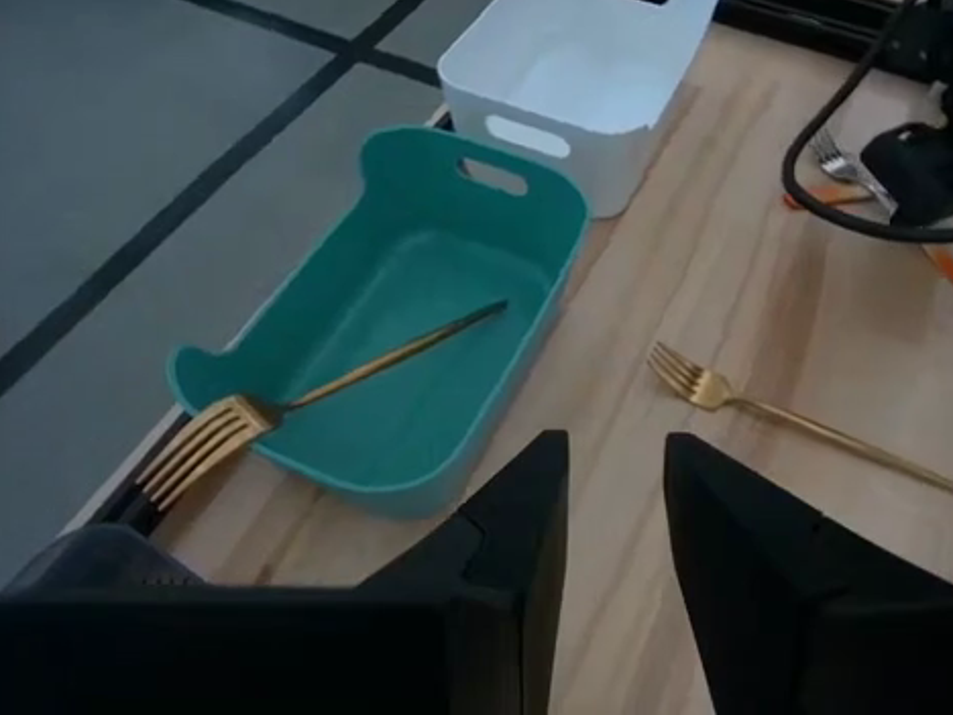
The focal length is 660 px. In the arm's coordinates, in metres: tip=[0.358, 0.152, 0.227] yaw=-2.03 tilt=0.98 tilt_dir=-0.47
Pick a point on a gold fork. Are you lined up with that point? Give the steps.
Gold fork: pixel (697, 381)
Going straight down, the gripper lands at: (587, 702)
Offset right in the picture: about 0.068 m
Offset up in the picture: about 0.167 m
Picture right, in the arm's axes = (cos(yaw), sin(yaw)) = (cos(-2.03), sin(-2.03)) = (-0.443, -0.896)
Picture up, in the arm's axes = (-sin(yaw), cos(yaw)) = (0.896, -0.443)
Move = offset right * picture right + offset up * picture up = 0.068 * (-0.443, -0.896) + 0.167 * (0.896, -0.443) = (0.120, -0.135) m
Target = tip + move = (0.358, 0.152) + (0.120, -0.135) = (0.478, 0.017) m
Distance to move = sqrt(0.120^2 + (-0.135)^2) = 0.181 m
Lined up (within 0.02 m)? 0.181 >= 0.02, so no
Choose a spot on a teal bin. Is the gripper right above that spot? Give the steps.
Teal bin: pixel (444, 245)
Going straight down, the gripper lands at: (587, 702)
Offset right in the picture: about -0.089 m
Offset up in the picture: about 0.265 m
Picture right, in the arm's axes = (cos(yaw), sin(yaw)) = (cos(-2.03), sin(-2.03)) = (-0.443, -0.896)
Picture up, in the arm's axes = (-sin(yaw), cos(yaw)) = (0.896, -0.443)
Move = offset right * picture right + offset up * picture up = -0.089 * (-0.443, -0.896) + 0.265 * (0.896, -0.443) = (0.277, -0.038) m
Target = tip + move = (0.358, 0.152) + (0.277, -0.038) = (0.635, 0.114) m
Distance to move = sqrt(0.277^2 + (-0.038)^2) = 0.280 m
Lined up (within 0.02 m)? 0.280 >= 0.02, so no
